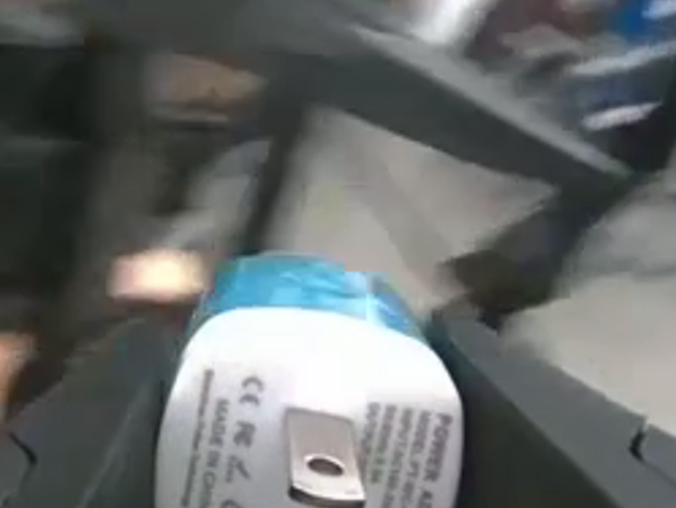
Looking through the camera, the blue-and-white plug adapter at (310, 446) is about eight centimetres away.
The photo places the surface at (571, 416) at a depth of eight centimetres.
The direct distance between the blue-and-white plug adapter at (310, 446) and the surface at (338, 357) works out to one centimetre.
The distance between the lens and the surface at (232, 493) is nine centimetres.
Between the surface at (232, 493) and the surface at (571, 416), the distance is three centimetres.
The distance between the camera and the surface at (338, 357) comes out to nine centimetres.
